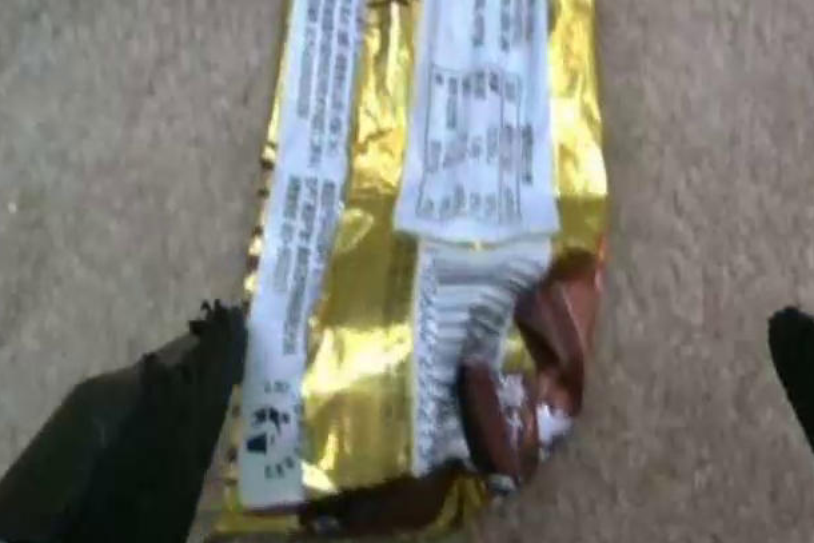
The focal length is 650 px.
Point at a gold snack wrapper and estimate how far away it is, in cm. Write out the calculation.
Pixel: (423, 286)
Endpoints: (265, 175), (605, 219)
Size in pixels = √((605 − 265)² + (219 − 175)²) = 343 px
True size ≈ 6.9 cm
Depth = focal length × true size ÷ size in pixels = 650 × 6.9 ÷ 343 = 13.1 cm
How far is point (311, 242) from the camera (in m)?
0.125
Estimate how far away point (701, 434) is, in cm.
13.0
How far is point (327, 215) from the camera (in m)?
0.126
